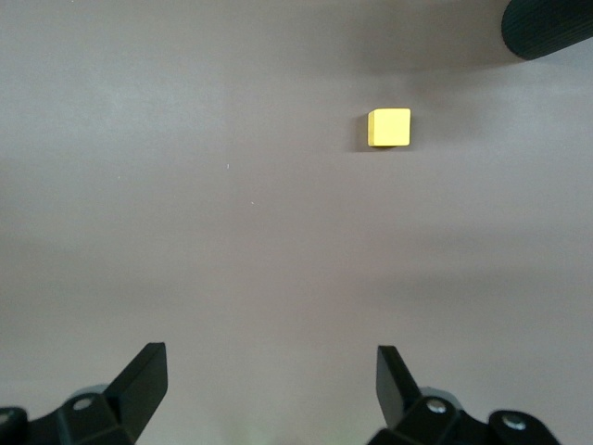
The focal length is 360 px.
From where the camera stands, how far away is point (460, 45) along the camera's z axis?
1.695 ft

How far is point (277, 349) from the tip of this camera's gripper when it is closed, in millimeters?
475

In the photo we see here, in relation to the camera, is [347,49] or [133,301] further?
[133,301]

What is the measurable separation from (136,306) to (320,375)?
1.100 ft

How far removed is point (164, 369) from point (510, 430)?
0.432 feet

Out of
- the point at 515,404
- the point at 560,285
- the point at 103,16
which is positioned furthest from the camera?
the point at 515,404

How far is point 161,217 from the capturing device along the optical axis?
0.572 metres

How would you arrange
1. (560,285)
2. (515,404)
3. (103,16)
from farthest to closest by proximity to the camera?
(515,404) → (560,285) → (103,16)

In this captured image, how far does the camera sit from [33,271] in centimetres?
59.4

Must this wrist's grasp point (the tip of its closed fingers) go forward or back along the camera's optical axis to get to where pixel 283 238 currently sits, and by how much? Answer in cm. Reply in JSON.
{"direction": "forward", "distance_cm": 41.2}

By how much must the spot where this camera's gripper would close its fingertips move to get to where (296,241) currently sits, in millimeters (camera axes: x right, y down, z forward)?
(6, -32, 412)

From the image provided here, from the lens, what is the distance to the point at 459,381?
61.8 cm

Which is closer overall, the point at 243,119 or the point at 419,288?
the point at 243,119

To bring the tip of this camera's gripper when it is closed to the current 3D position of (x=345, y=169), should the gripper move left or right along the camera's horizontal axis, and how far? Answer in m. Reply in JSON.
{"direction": "right", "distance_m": 0.082}

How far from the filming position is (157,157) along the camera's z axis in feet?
1.819

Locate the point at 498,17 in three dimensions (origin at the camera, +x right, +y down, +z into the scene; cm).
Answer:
(28.6, -29.6, 50.8)

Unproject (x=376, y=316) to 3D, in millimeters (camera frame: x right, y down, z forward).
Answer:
(130, 155, 598)

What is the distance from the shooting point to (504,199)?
55.7 centimetres

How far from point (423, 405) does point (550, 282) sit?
0.608 m

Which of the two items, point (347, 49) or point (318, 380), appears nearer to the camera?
point (347, 49)

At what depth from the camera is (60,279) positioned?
23.46 inches

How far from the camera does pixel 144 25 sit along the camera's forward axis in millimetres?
519

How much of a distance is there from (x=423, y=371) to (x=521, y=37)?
531 millimetres

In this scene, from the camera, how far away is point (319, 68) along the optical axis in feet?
1.726

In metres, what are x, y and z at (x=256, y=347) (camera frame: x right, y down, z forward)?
(-0.073, 0.211, 0.613)

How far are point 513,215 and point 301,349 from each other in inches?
16.08

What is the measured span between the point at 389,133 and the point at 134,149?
384mm
